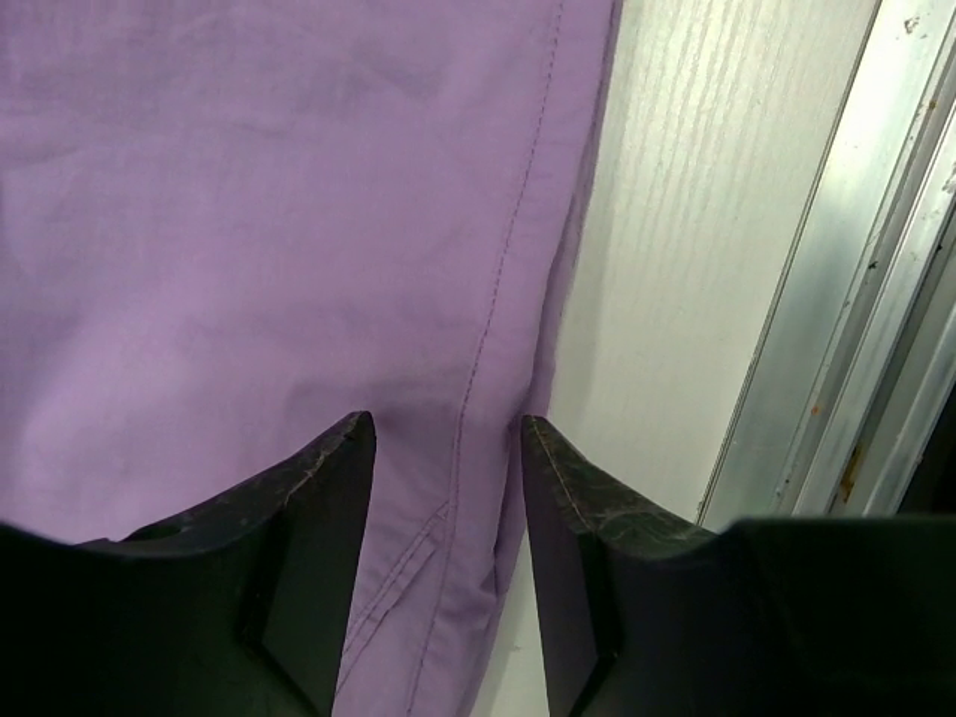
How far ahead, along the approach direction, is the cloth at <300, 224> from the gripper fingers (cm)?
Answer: About 5.2 cm, forward only.
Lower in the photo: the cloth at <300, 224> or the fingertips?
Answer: The fingertips are lower in the photo.
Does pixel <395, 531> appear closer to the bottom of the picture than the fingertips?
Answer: Yes.
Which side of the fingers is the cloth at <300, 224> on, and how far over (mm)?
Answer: From here, 41 mm left.
